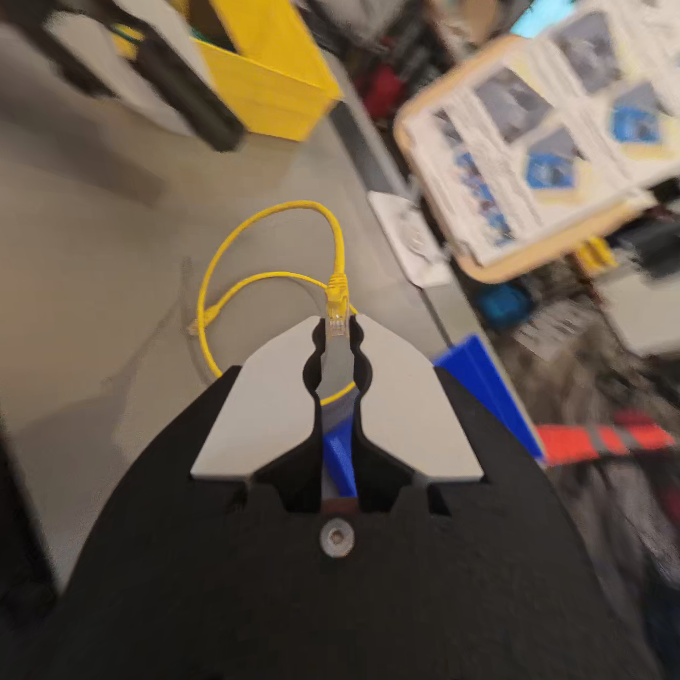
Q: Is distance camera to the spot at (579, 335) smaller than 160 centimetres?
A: nope
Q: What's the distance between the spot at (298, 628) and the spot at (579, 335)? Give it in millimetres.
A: Best guess: 4992 millimetres.
